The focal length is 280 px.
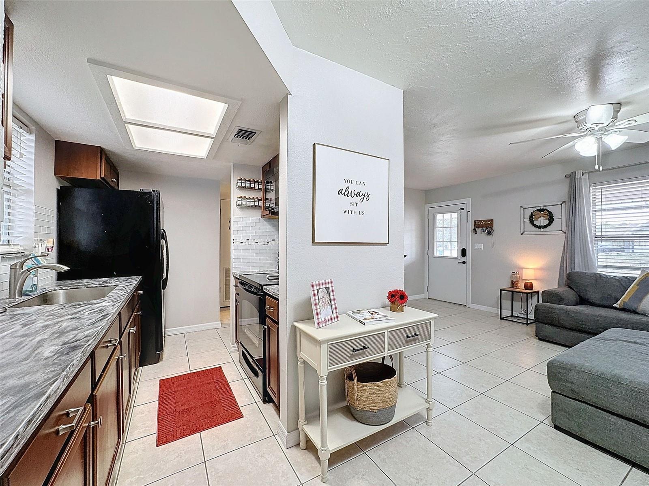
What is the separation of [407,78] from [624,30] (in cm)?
119

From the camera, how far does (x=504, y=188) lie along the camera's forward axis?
4902mm

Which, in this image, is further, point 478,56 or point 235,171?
point 235,171

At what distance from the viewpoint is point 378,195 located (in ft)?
6.82

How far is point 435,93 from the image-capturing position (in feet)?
7.39

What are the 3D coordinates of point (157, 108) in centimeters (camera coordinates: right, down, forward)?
(-130, -105, 217)

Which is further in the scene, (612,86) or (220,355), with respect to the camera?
(220,355)

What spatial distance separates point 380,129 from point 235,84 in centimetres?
106

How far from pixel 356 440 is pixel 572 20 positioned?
263 centimetres

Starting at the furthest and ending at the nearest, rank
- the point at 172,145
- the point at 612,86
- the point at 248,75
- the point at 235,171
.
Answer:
the point at 235,171, the point at 172,145, the point at 612,86, the point at 248,75

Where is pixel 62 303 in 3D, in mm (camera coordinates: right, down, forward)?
(-1940, 446, 2061)

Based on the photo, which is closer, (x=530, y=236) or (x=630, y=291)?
(x=630, y=291)

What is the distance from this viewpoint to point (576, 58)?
1.83 meters

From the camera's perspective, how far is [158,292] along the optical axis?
9.68 ft

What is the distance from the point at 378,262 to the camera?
83.0 inches

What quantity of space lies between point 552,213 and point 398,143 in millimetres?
3614

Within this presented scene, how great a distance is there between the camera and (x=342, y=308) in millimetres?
1949

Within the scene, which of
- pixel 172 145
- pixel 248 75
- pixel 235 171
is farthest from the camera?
pixel 235 171

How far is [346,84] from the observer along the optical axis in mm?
1944

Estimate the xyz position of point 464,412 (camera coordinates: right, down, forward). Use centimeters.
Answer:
(105, 127, 208)

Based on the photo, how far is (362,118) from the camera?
202 cm

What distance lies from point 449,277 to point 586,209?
2.55 meters

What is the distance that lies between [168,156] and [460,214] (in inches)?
203
